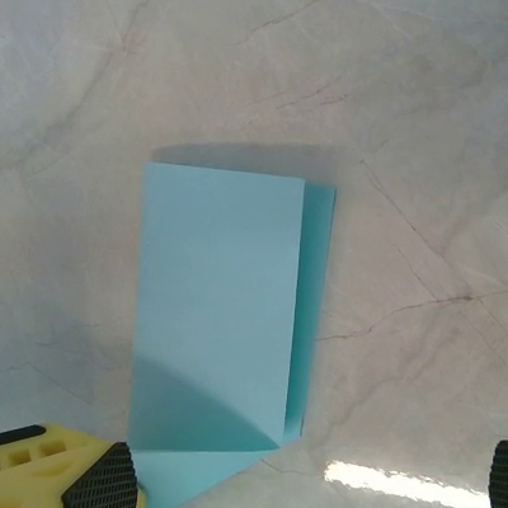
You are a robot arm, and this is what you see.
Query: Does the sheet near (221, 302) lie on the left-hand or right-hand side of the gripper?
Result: Should be left.
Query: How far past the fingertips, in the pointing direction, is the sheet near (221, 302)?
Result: Looks like 114mm.
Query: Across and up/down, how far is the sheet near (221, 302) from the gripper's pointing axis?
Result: It's 36mm to the left and 28mm down in the gripper's frame.
